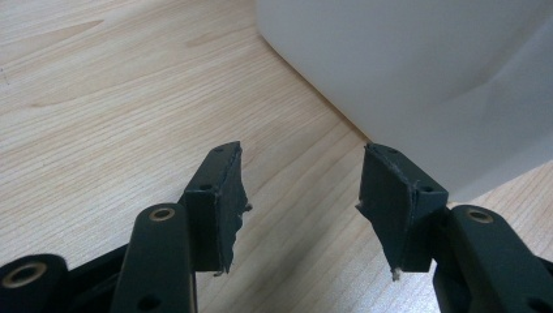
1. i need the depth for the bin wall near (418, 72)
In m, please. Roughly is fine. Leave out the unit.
0.10
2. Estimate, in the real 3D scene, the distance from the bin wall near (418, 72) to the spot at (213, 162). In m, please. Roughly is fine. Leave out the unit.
0.08
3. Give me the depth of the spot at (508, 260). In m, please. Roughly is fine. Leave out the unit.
0.05
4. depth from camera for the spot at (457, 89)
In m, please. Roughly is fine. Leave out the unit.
0.09
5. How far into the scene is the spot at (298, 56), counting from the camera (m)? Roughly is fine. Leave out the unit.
0.16
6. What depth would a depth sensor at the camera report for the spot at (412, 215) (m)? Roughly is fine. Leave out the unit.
0.07
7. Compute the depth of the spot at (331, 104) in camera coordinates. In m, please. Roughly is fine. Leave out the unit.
0.16
